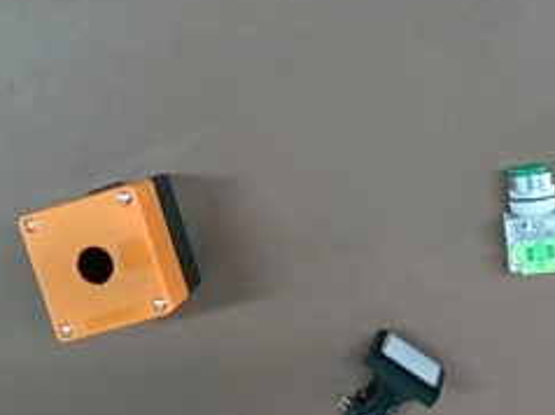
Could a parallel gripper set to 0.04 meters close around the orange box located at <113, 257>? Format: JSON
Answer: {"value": false}
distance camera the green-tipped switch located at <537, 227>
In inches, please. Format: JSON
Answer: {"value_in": 21.1}
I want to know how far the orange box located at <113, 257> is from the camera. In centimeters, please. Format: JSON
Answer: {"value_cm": 50.9}
